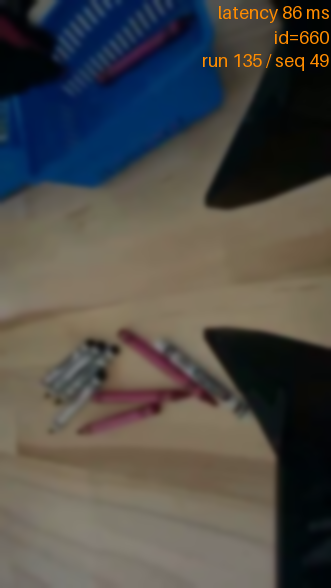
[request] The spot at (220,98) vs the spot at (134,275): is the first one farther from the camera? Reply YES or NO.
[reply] NO
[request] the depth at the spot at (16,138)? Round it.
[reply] The range from the camera to the spot at (16,138) is 0.23 m.
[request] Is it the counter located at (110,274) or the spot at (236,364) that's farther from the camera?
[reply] Between the counter located at (110,274) and the spot at (236,364), the more distant from the lens is the counter located at (110,274).
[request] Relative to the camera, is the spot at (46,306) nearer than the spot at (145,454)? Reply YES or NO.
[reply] NO
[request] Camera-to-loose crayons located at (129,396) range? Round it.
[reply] The loose crayons located at (129,396) appear at a camera distance of 0.23 m.
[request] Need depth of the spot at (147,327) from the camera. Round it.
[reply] The distance from the camera to the spot at (147,327) is 0.23 m.
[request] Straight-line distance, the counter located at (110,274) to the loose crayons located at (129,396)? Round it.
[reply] The Euclidean distance from the counter located at (110,274) to the loose crayons located at (129,396) measures 0.10 m.
